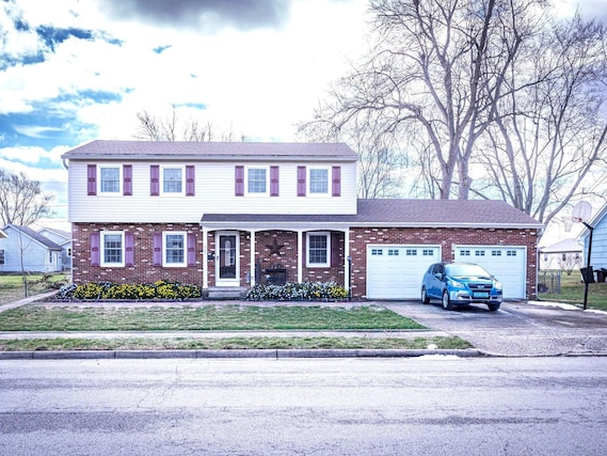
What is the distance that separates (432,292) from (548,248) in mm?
68105

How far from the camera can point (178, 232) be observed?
2115 centimetres

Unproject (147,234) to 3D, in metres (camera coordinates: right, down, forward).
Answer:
(-6.82, 0.28, 21.09)

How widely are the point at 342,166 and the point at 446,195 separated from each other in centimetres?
1097

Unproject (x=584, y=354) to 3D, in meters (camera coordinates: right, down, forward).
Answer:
(5.64, 2.53, 9.72)

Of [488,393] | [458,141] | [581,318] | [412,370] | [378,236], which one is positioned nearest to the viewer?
[488,393]

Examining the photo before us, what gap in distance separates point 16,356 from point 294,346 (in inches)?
213

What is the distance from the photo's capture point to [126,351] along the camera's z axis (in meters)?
9.47

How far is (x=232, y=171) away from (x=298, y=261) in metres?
4.95

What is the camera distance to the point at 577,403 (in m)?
6.27

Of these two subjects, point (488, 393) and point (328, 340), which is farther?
point (328, 340)

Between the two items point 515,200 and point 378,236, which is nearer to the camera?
point 378,236

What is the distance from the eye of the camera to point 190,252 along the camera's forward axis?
21.1 m

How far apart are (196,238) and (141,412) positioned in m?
15.7

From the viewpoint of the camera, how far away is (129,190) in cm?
2105

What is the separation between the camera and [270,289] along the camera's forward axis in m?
18.9

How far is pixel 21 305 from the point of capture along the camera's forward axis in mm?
16717

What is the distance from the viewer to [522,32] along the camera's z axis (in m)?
27.7

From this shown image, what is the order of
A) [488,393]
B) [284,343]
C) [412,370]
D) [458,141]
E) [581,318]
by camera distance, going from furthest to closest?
[458,141], [581,318], [284,343], [412,370], [488,393]

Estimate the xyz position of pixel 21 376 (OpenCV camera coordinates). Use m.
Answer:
(-4.55, 2.40, 7.77)

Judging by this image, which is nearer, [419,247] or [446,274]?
[446,274]

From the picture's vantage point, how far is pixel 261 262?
21.1m

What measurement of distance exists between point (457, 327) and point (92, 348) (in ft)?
28.8
